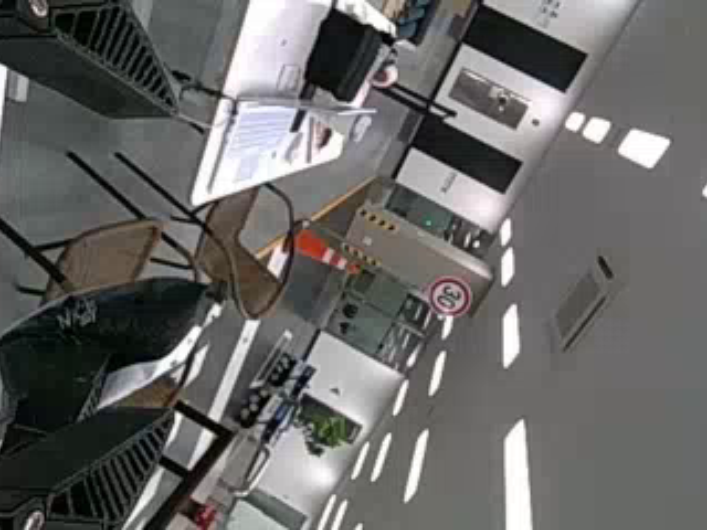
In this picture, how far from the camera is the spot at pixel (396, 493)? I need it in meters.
6.54
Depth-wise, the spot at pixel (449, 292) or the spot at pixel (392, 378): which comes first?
spot at pixel (449, 292)
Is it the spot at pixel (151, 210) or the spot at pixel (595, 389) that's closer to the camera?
spot at pixel (151, 210)
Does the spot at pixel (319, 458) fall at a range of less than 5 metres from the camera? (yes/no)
No.
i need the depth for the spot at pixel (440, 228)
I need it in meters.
10.21
